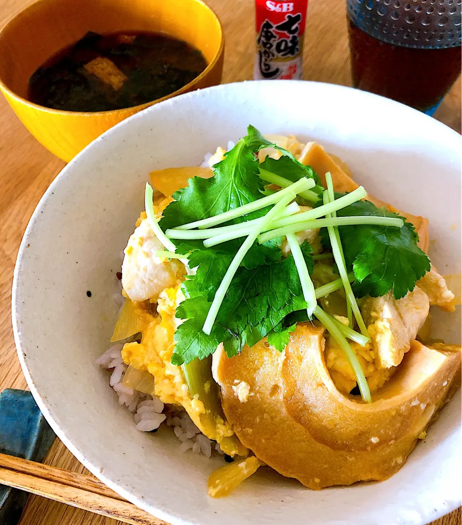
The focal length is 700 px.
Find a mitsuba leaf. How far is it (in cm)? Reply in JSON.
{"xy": [380, 253], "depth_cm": 23.9}
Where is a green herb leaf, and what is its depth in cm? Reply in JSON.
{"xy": [238, 310], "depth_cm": 23.4}
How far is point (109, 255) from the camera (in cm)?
28.7
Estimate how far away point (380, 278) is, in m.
0.235
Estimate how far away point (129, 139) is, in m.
0.288
